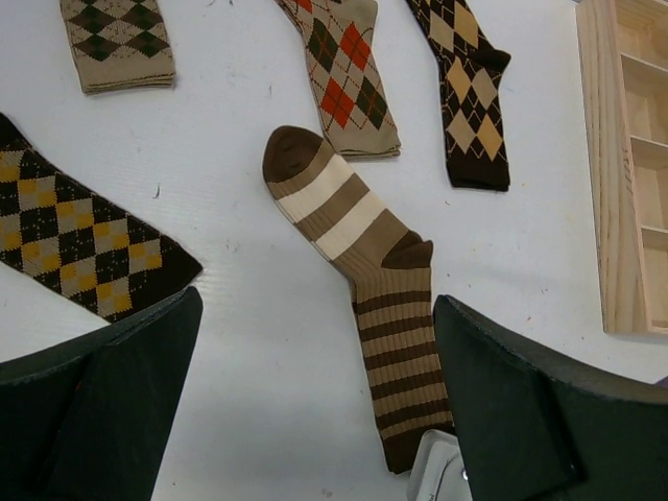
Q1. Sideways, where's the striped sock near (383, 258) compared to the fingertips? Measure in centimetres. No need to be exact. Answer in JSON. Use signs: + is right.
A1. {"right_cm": 5}

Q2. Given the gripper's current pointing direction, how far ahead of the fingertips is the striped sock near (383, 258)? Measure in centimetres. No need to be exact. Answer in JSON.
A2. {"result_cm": 16}

